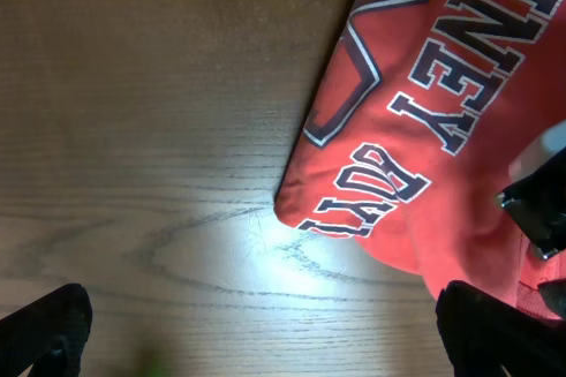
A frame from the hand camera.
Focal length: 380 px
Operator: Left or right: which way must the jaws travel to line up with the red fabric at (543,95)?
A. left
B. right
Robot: B
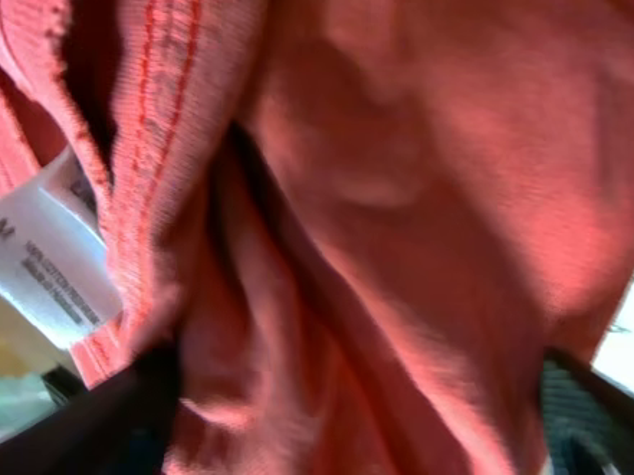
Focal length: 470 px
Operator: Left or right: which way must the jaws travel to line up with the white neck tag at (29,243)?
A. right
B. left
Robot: B
